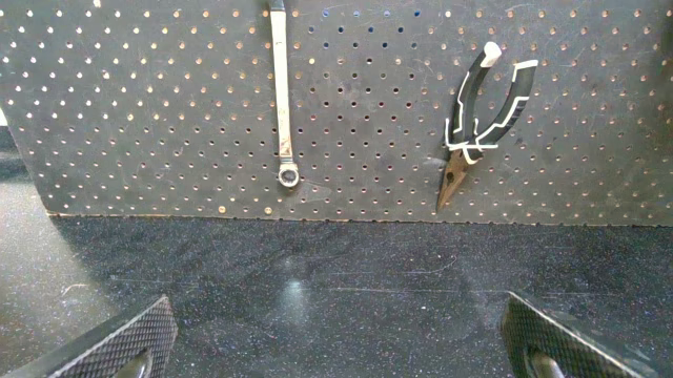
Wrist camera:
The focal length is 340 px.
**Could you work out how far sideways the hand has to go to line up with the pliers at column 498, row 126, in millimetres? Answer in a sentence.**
With respect to the gripper tips, the lateral displacement of the pliers at column 498, row 126 is 129 millimetres right.

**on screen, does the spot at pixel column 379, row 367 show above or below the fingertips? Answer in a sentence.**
The spot at pixel column 379, row 367 appears below the fingertips in the photo.

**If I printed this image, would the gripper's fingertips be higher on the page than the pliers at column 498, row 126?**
No.

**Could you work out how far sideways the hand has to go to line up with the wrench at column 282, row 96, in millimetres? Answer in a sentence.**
With respect to the gripper tips, the lateral displacement of the wrench at column 282, row 96 is 60 millimetres left.

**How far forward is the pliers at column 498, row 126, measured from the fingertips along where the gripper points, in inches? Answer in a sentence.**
Ignoring sideways offset, the pliers at column 498, row 126 is ahead of the fingertips along the gripper's pointing direction by 8.6 inches.

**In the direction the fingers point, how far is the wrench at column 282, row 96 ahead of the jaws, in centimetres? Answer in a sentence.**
The forward distance from the fingertips along the gripper's axis to the wrench at column 282, row 96 is 24.7 centimetres.

